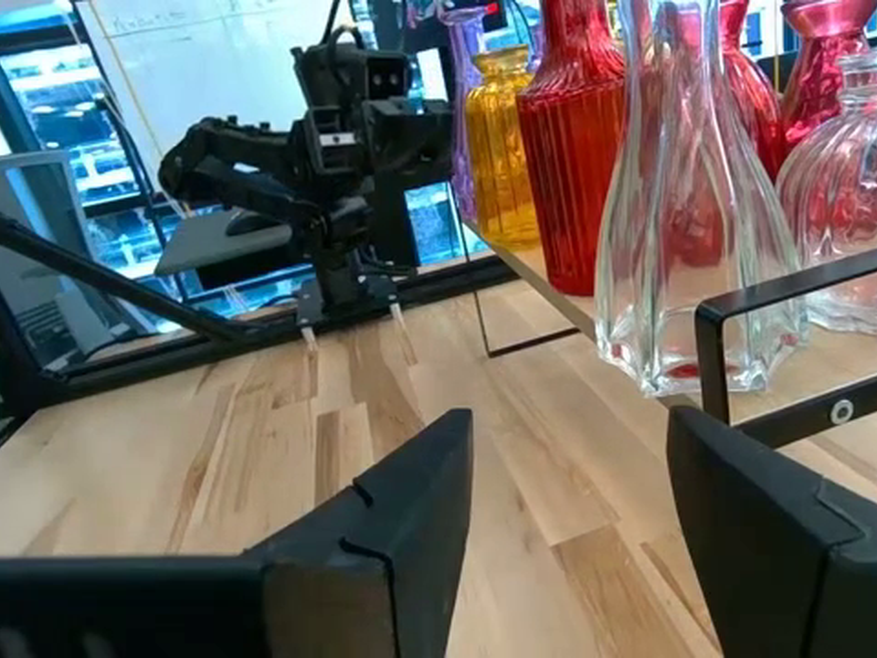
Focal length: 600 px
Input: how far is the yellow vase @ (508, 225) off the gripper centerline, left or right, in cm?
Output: It's 1.6 centimeters to the left.
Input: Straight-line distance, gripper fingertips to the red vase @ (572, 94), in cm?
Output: Looks like 16.7 centimeters.
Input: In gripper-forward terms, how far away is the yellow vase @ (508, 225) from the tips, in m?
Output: Estimated 0.269 meters.
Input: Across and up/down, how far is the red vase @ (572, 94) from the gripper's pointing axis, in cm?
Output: The gripper should go 1.1 centimeters to the right and 6.1 centimeters up.
